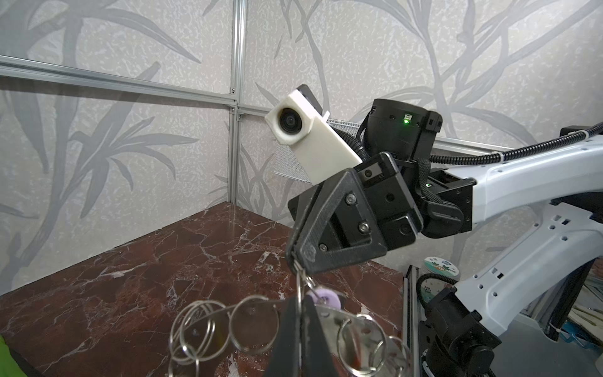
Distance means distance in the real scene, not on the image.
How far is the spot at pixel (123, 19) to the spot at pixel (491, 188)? ~760 millimeters
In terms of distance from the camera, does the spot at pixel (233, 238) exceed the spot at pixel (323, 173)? Yes
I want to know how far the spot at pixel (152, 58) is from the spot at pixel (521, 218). ~1023 millimeters
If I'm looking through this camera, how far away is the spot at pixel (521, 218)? ~533 millimeters
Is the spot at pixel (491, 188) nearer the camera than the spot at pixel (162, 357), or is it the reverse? The spot at pixel (491, 188)
